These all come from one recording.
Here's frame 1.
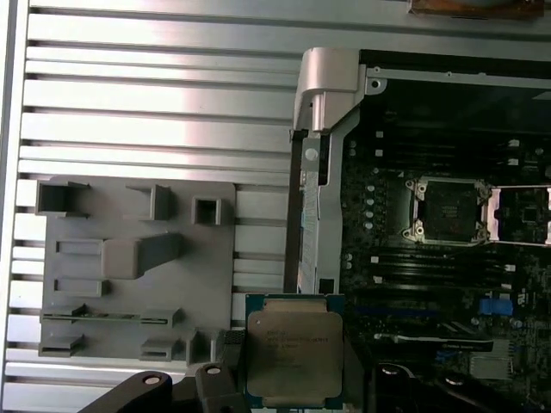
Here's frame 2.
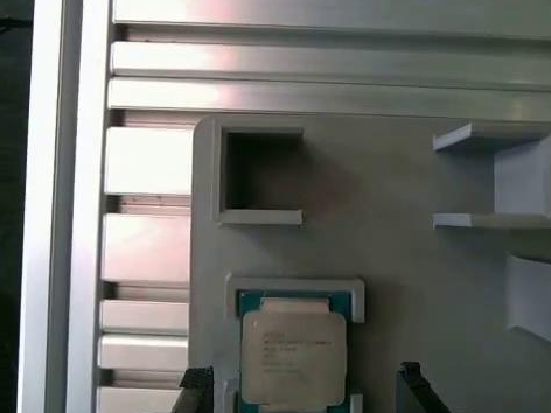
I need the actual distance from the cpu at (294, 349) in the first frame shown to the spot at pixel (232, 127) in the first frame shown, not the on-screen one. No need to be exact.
Straight line: 305 millimeters.
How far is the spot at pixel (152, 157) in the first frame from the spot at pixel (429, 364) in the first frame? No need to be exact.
The distance is about 393 millimeters.
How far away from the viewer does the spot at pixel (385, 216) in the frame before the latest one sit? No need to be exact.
Roughly 377 millimeters.
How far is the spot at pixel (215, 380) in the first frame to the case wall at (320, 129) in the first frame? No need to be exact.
Best guess: 182 millimeters.
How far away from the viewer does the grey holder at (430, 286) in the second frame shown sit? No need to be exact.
Approximately 206 millimeters.
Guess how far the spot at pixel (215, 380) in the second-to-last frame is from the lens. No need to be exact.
Roughly 103 millimeters.
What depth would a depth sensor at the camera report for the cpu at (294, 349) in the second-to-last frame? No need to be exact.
About 151 millimeters from the camera.
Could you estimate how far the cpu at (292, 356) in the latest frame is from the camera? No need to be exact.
191 millimeters.
